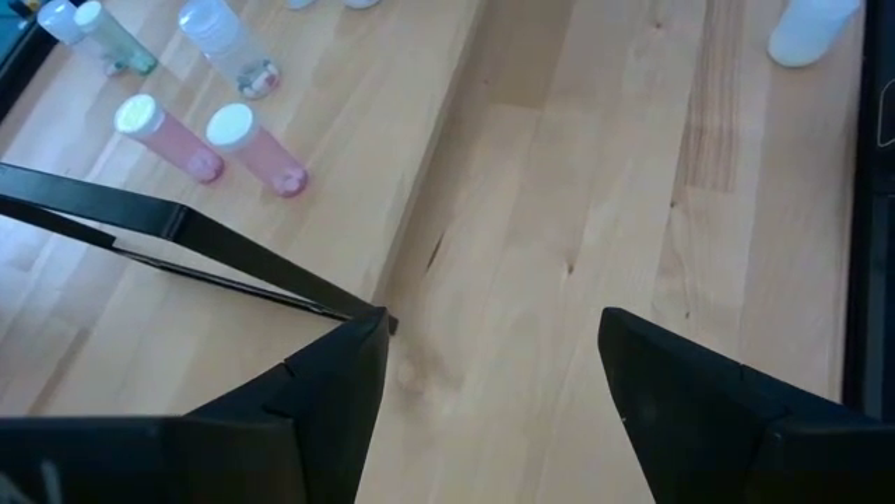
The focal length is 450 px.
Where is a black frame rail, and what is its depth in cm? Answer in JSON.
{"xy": [42, 195], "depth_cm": 14.2}
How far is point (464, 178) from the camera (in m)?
0.317
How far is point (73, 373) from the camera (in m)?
0.328
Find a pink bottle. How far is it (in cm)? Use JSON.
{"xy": [144, 121], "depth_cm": 25.1}
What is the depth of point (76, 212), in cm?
13.8
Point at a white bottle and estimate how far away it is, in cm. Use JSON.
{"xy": [800, 32], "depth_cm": 27.4}
